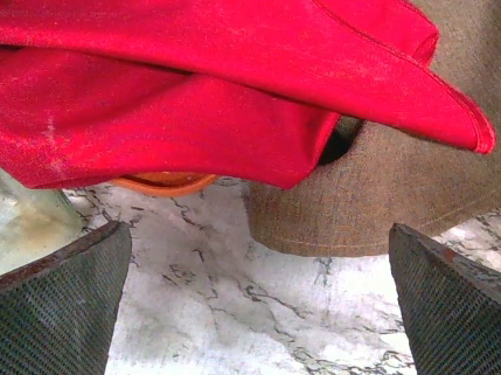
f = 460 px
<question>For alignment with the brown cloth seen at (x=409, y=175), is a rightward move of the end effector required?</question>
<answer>Yes</answer>
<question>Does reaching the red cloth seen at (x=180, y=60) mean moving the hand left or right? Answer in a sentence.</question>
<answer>To line up with the red cloth seen at (x=180, y=60), the gripper must shift left.</answer>
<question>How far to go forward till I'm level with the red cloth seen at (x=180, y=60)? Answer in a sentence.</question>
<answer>The remaining forward travel before the fingers are even with the red cloth seen at (x=180, y=60) is 0.068 metres.</answer>
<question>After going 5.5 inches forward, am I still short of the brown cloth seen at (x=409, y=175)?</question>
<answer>No</answer>
